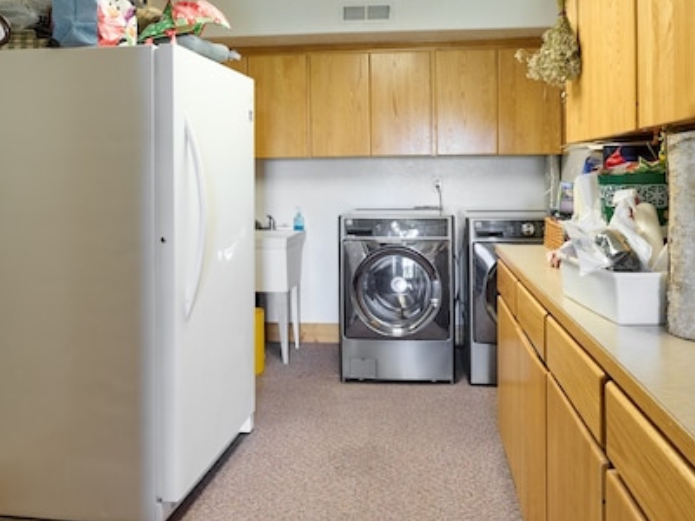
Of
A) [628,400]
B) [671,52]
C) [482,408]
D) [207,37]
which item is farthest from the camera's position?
[207,37]

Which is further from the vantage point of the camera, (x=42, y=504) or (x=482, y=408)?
(x=482, y=408)

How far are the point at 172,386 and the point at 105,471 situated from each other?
1.31 ft

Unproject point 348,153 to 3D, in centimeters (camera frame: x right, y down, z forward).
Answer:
(0, -74, 449)

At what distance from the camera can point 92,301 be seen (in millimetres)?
2256

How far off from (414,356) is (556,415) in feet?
7.86

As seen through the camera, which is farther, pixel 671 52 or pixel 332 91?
pixel 332 91

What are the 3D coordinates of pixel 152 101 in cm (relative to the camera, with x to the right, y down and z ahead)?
(-66, -53, 216)

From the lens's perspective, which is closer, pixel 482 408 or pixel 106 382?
pixel 106 382

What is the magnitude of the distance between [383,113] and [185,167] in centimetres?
243

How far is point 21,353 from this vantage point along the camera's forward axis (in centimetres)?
233

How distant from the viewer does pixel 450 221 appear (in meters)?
4.00

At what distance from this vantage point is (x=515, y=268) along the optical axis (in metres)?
2.59

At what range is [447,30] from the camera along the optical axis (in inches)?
162

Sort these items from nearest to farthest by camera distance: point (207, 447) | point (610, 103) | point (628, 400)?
point (628, 400)
point (610, 103)
point (207, 447)

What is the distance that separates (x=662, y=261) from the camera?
1.58m

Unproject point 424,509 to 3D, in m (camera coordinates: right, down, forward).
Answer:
(0.28, 0.92, 2.48)

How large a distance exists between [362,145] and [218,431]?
242cm

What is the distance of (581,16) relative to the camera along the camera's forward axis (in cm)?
238

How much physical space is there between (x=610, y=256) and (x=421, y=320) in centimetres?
250

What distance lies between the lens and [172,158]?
2.18m

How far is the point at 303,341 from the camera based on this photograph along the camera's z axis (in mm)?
5027

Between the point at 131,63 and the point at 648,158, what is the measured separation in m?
1.79
